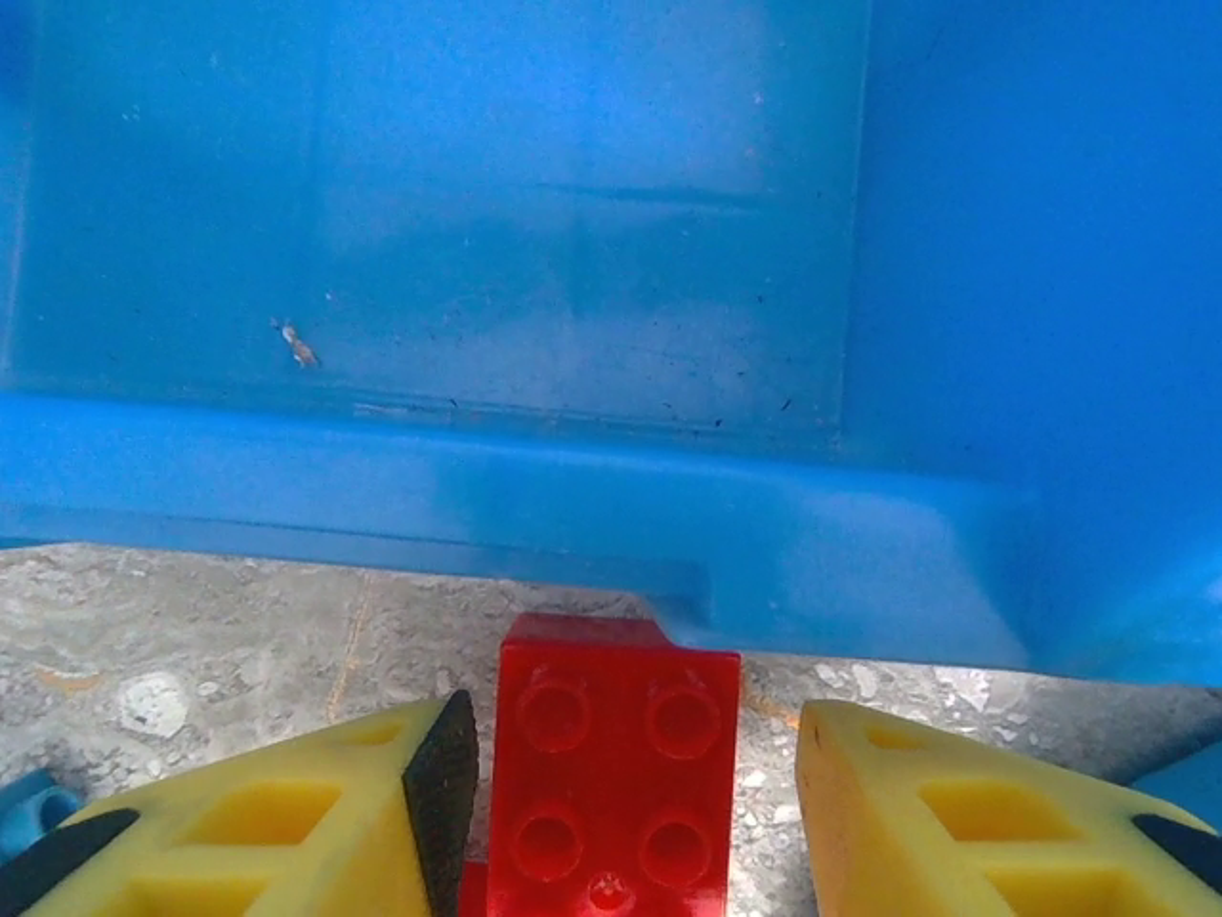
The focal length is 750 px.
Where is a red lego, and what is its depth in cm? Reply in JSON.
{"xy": [615, 765], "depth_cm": 9.7}
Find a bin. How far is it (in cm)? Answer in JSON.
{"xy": [478, 507], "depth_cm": 6.0}
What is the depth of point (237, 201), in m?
0.112
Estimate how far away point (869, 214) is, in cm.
11.0
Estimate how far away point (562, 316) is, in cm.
11.4
